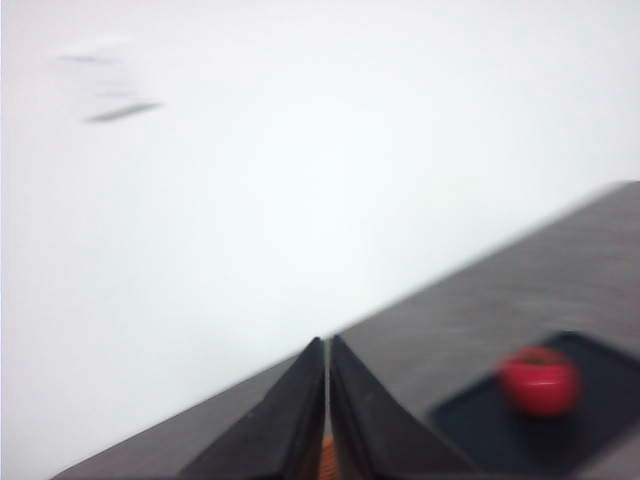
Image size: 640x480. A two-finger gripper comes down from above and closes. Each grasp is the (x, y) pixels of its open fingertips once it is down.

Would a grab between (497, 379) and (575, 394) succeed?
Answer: Yes

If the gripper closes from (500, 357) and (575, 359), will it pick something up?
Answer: No

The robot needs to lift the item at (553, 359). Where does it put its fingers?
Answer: [[498, 383], [579, 382]]

